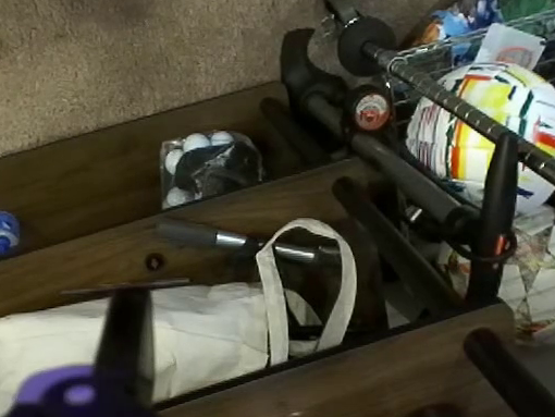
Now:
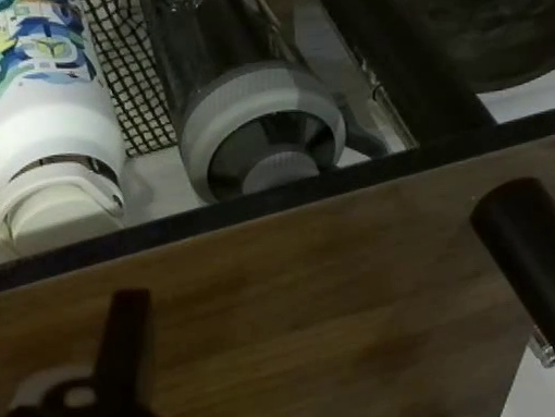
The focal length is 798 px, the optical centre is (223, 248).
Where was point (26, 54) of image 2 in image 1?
out of view
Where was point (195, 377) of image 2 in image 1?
out of view
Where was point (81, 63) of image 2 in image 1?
out of view
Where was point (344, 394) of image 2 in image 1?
out of view
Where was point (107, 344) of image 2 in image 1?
on the gripper
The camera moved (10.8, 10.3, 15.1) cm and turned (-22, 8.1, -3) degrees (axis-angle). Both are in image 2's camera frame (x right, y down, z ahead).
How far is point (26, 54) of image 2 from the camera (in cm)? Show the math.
In image 1: out of view, so can't triangulate
Depth ≈ 42.7 cm
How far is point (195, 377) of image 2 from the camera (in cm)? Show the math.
In image 1: out of view, so can't triangulate
Depth ≈ 33.4 cm
